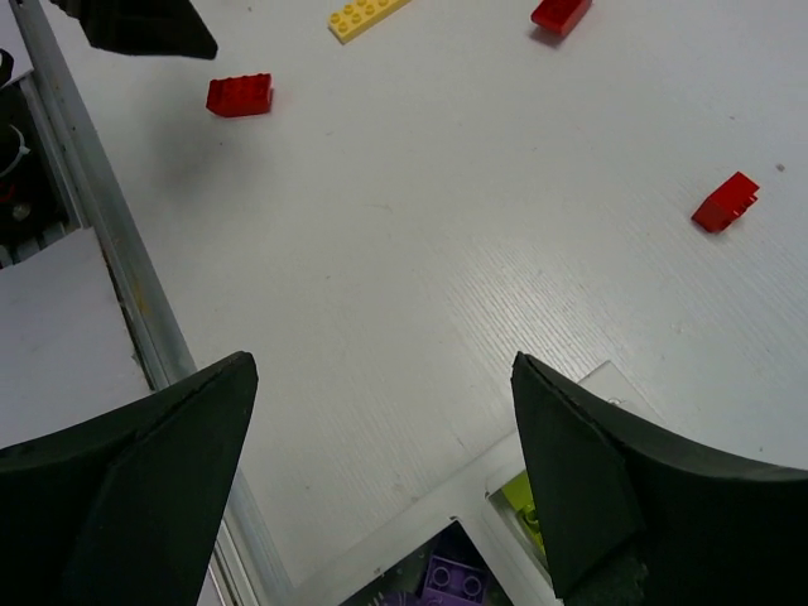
Q1. As the camera sees it, on which side, right or left, is the small red lego near 727,202 free to be touched without a sideways swipe also catching the purple brick near 452,583?
A1. right

Q2. If the robot pushed the purple brick near 452,583 sideways toward the small red lego near 727,202, would it push to the left or right, as seen by the camera?
A2. right

